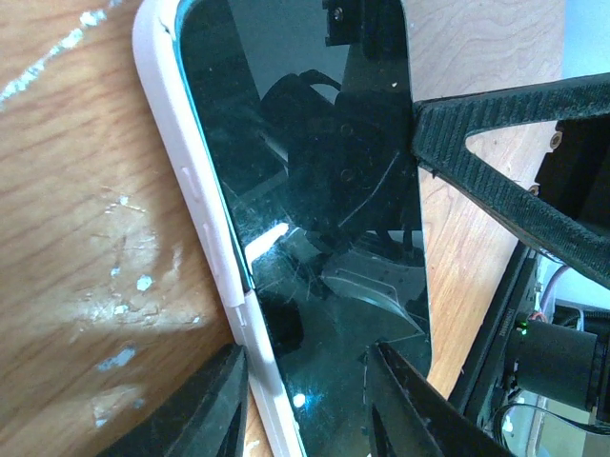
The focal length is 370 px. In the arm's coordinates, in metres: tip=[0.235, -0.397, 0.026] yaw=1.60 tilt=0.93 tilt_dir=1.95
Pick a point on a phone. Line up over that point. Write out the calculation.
Phone: at (278, 97)
Going straight down, the gripper lands at: (305, 365)
Gap right in the image ~ -0.008 m
Gap up in the image ~ 0.064 m
Image right, in the arm's axes = (cos(yaw), sin(yaw)) = (cos(1.60), sin(1.60)) = (-0.029, 1.000)
Image up, in the arm's axes = (-sin(yaw), cos(yaw)) = (-1.000, -0.029)
Move = gap right * image right + gap up * image up = -0.008 * (-0.029, 1.000) + 0.064 * (-1.000, -0.029) = (-0.064, -0.010) m
Target = tip + move = (0.235, -0.397) + (-0.064, -0.010) = (0.171, -0.407) m
Distance to move = sqrt((-0.064)**2 + (-0.010)**2) = 0.065 m
Lined up before the move (within 0.02 m)? 0.065 >= 0.02, so no
